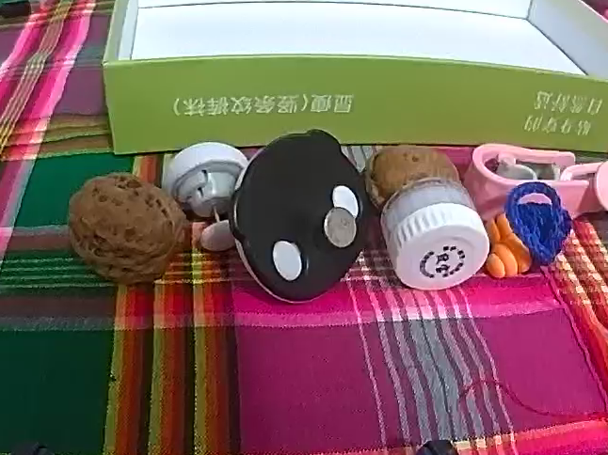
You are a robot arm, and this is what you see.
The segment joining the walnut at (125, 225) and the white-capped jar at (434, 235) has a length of 3.0 in.
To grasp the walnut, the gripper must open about 1.2 in.
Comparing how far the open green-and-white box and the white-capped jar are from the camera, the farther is the open green-and-white box.
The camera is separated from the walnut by 5.4 in.
